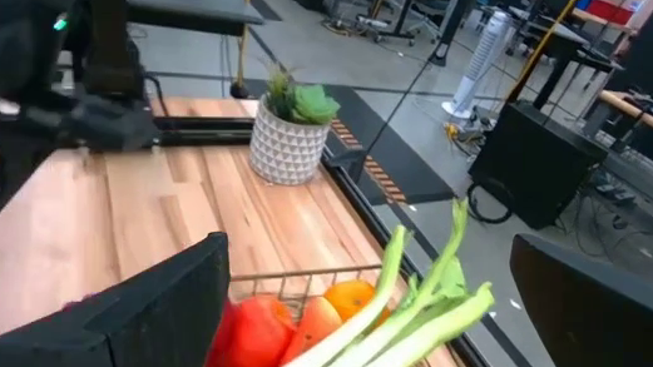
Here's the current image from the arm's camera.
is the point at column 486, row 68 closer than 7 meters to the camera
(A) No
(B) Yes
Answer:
B
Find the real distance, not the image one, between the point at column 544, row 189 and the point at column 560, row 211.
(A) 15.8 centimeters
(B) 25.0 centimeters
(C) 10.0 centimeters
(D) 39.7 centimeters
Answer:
A
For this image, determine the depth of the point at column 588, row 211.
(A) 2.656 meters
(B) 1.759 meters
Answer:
A
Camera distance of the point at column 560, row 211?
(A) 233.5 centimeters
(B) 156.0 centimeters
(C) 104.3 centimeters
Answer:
A
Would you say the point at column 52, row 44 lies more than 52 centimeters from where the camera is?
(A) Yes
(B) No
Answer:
B
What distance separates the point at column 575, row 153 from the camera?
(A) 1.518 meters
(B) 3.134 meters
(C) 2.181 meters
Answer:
C
